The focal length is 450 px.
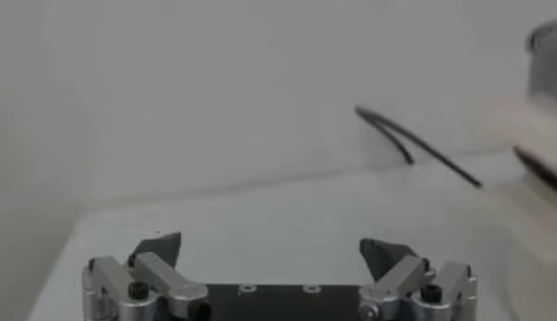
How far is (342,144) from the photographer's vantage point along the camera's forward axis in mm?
602

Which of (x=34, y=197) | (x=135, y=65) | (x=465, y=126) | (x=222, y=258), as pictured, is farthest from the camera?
(x=465, y=126)

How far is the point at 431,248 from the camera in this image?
0.460m

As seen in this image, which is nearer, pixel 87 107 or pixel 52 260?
pixel 87 107

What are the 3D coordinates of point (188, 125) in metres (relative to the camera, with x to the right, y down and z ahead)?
(-0.114, -0.045, 0.556)

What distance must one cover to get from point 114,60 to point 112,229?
0.652 ft

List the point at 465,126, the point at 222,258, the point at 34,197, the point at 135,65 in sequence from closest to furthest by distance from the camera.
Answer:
the point at 222,258 → the point at 135,65 → the point at 34,197 → the point at 465,126

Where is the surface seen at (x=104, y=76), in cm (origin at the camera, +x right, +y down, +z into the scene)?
(-20.8, -10.0, 51.3)

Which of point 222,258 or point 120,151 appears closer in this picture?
point 222,258

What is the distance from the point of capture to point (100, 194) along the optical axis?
1.885 feet

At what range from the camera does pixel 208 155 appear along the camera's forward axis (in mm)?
578

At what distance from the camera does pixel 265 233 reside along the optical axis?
49.4 cm

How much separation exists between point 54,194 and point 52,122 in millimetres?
99

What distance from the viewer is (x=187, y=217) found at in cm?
53.1

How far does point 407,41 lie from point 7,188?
0.539 meters

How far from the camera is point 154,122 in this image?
1.796 ft

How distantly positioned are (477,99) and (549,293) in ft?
1.080

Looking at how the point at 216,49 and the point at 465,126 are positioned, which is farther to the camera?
the point at 465,126

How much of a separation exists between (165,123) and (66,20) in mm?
164

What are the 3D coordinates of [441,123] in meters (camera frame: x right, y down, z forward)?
(0.218, -0.050, 0.613)

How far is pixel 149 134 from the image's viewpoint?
55.3 cm

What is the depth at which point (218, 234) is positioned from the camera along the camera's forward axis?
1.636ft

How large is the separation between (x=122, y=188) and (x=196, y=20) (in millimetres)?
239
